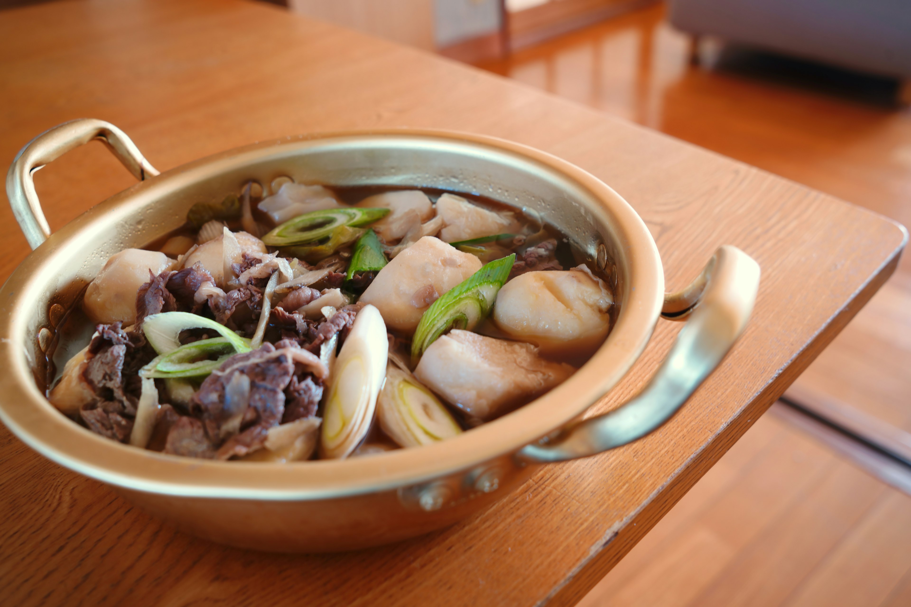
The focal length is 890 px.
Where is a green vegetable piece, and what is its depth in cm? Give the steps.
Pixel: (321, 225)
Endpoints: (262, 239), (388, 209)
Apparent size = sqrt((388 - 262)^2 + (239 - 209)^2) = 130 px
Physical size: about 5.9 cm
Depth = focal length * physical size / apparent size = 890 * 5.9 / 130 = 40.4 cm
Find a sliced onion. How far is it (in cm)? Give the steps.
Pixel: (354, 386)
Endpoints: (334, 457), (374, 308)
Apparent size = sqrt((374 - 334)^2 + (457 - 308)^2) = 154 px
Physical size: about 5.3 cm
Depth = focal length * physical size / apparent size = 890 * 5.3 / 154 = 30.6 cm
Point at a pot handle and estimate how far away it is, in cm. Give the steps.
Pixel: (680, 366)
Endpoints: (542, 462), (757, 264)
Apparent size = sqrt((757 - 542)^2 + (462 - 264)^2) = 292 px
Physical size: about 8.5 cm
Depth = focal length * physical size / apparent size = 890 * 8.5 / 292 = 25.9 cm
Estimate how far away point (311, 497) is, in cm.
24.2
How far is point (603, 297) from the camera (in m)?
0.353
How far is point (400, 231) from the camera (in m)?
0.415
